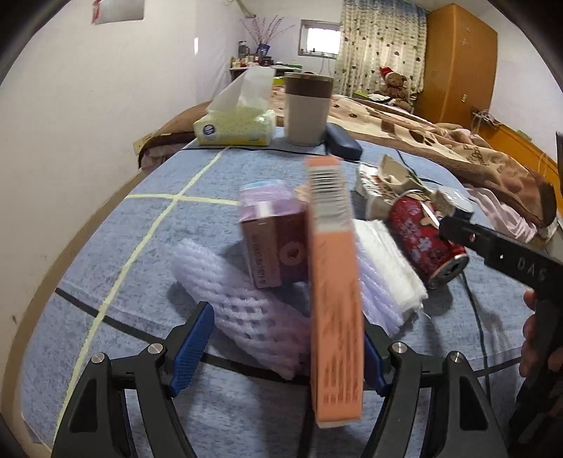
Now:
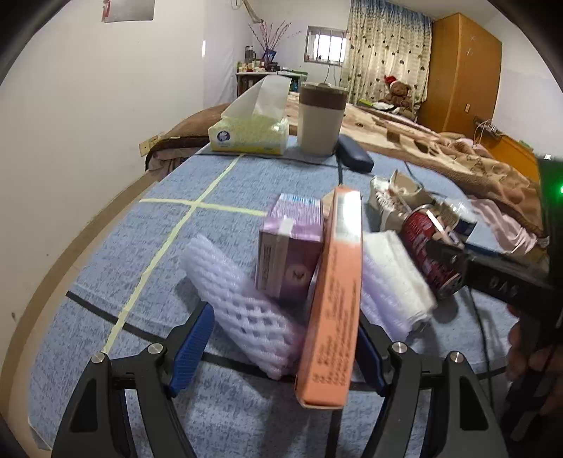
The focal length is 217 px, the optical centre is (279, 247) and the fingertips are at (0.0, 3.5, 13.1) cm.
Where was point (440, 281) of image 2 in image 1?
[429, 269]
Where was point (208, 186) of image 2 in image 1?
[191, 180]
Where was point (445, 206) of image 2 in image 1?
[439, 194]
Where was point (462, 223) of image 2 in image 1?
[459, 212]
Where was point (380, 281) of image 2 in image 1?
[371, 268]
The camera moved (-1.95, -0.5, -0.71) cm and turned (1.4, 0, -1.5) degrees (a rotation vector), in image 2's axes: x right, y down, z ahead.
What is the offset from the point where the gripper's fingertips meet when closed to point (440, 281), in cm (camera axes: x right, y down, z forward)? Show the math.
Same point in image 1: (429, 269)
Lens distortion: too large to triangulate
Estimated depth ≈ 14.8 cm
Right of the camera ≈ 13.9 cm
Down from the camera ≈ 2.9 cm
From the fingertips = (right, down, depth) - fingertips = (13.9, 2.9, 14.8) - (0.0, 3.5, 13.1) = (13.9, -0.6, 1.7) cm
If I closed now, would that point be between the fingertips? no
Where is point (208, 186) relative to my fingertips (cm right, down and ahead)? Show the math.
Same point in image 1: (191, 180)
Lens distortion: too large to triangulate
Estimated depth ≈ 26.0 cm
Right of the camera ≈ -9.1 cm
Down from the camera ≈ -7.7 cm
From the fingertips = (right, down, depth) - fingertips = (-9.1, -7.7, 26.0) - (0.0, 3.5, 13.1) = (-9.1, -11.2, 12.9) cm
If I closed now, would that point be between the fingertips? no
